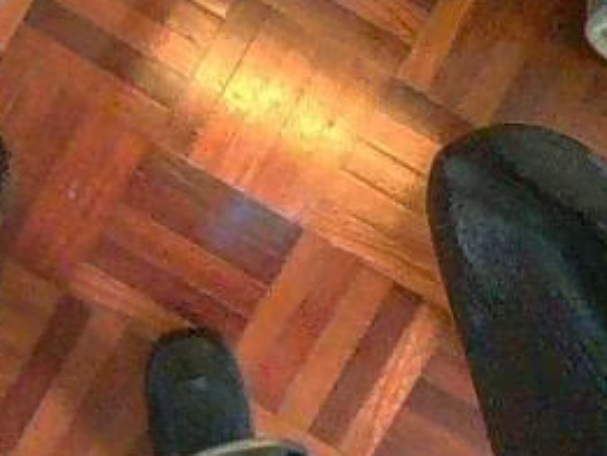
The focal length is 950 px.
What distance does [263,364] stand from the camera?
686 millimetres

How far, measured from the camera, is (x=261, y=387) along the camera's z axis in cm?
68.8

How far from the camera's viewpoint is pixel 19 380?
26.02 inches

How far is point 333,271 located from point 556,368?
1.988 feet

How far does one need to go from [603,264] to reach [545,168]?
0.054 ft

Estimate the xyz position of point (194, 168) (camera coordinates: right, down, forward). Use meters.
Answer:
(-0.077, -0.042, 0.665)

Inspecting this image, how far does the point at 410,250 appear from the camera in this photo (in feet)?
2.28

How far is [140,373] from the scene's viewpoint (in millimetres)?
676

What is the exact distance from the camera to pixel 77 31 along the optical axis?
2.113ft

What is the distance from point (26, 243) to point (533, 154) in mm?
599

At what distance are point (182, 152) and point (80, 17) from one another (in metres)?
0.12

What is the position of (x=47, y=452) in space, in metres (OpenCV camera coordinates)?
(-0.180, 0.157, 0.668)

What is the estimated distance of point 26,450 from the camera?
2.184 feet

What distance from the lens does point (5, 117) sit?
0.64 meters
